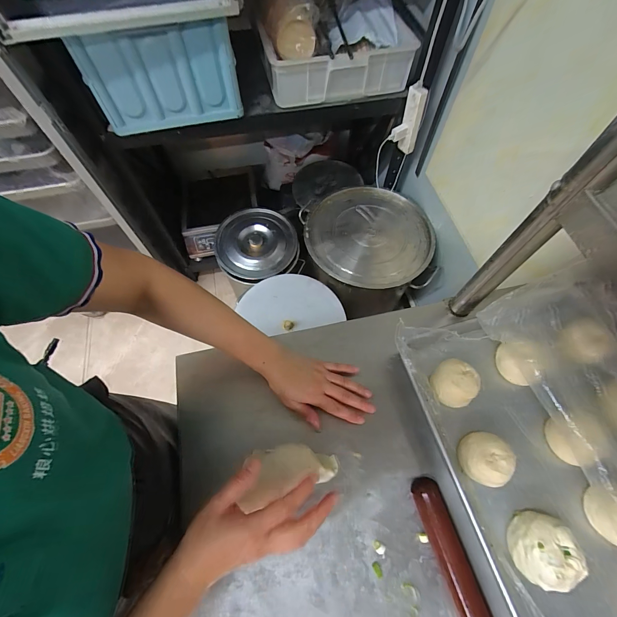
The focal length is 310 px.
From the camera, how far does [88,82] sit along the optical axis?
2.488ft

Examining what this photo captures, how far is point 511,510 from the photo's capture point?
0.44 m

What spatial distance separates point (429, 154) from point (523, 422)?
3.024 ft

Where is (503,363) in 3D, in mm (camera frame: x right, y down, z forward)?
(319, 90, 502)

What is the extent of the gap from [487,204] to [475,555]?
2.664ft

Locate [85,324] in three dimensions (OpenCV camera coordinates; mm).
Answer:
(-1082, 78, 1485)

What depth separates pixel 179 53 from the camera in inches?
29.38

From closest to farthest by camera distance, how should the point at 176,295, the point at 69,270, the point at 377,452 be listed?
1. the point at 69,270
2. the point at 176,295
3. the point at 377,452

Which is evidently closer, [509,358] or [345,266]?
[509,358]

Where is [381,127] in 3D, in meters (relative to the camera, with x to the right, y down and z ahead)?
(0.292, -0.721, 1.222)

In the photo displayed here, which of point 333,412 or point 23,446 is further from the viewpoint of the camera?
point 333,412

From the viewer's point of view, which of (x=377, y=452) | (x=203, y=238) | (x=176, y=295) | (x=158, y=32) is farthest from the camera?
(x=203, y=238)

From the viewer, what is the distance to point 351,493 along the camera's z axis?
0.44 meters

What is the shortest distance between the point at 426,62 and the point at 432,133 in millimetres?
224

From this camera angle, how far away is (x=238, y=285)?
3.773 ft

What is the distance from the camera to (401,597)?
1.281 ft

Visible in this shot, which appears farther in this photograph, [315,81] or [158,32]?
[315,81]

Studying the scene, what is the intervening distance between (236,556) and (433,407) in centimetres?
32.7

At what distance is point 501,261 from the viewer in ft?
1.39

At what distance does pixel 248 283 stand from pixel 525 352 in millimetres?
894

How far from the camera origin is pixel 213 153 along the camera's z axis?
1691 millimetres

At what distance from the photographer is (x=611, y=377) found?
0.48 m

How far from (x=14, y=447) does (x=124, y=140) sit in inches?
39.37
